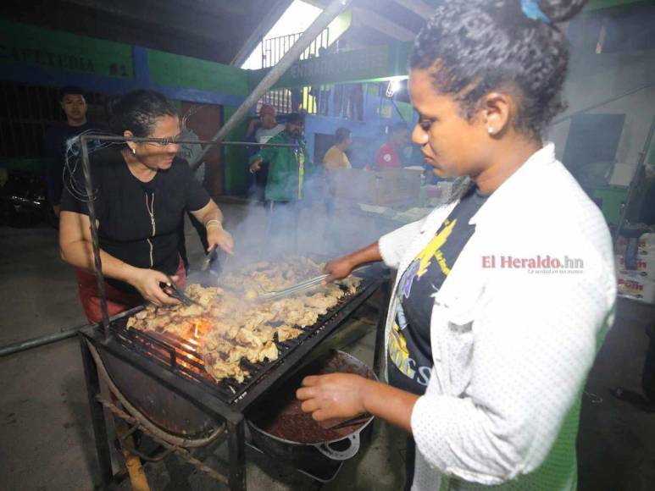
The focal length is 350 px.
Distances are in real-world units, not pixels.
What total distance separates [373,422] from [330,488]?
2.50ft

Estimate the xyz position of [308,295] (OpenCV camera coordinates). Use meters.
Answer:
(-0.14, 0.37, 2.61)

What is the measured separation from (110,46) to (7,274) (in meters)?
7.15

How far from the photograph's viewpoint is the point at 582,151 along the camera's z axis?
25.1ft

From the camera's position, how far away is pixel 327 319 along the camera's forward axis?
2.22 meters

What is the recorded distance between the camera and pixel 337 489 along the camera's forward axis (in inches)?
108

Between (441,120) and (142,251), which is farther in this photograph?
(142,251)

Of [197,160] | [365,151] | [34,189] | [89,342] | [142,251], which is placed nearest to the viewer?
[89,342]

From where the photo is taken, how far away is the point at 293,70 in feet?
29.6

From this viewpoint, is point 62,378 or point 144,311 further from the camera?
point 62,378

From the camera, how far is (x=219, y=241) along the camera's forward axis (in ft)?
9.26

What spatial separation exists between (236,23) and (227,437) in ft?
53.1

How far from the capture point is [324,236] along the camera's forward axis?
636 cm

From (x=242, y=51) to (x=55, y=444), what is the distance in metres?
15.0

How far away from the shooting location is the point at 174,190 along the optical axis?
2.75 meters

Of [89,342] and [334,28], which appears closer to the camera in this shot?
[89,342]

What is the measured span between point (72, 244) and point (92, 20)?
12957 mm

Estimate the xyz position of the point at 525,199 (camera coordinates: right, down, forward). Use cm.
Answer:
(56, -13, 99)

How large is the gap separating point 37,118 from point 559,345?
479 inches

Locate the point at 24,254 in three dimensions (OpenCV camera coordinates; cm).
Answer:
(-624, 18, 726)

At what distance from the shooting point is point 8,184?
8.64m

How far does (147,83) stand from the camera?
1089 cm

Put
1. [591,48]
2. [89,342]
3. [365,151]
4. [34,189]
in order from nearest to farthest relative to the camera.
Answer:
[89,342], [591,48], [34,189], [365,151]
